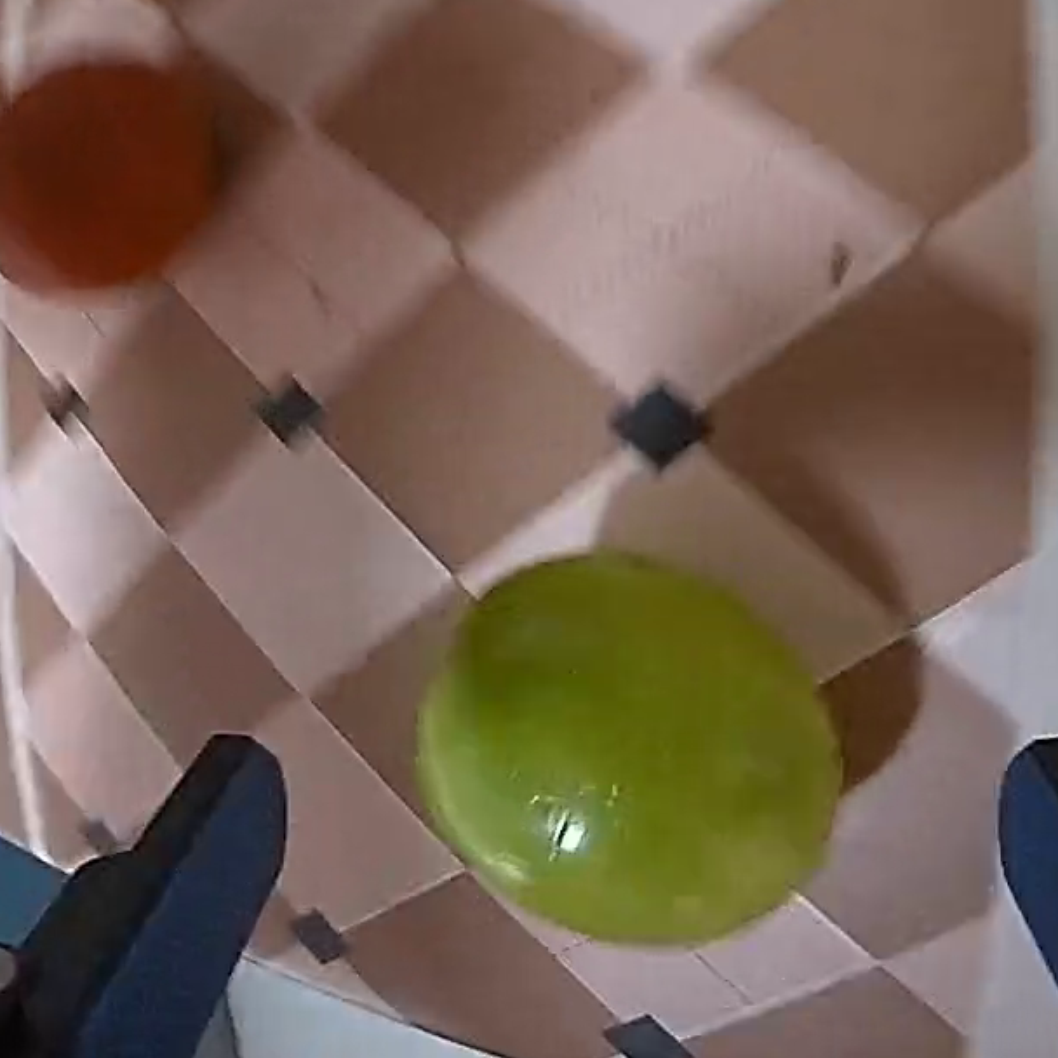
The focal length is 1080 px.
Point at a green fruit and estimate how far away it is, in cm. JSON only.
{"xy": [630, 754], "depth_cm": 13.4}
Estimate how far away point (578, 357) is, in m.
0.185
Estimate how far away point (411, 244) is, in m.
0.198
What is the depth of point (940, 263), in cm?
15.7
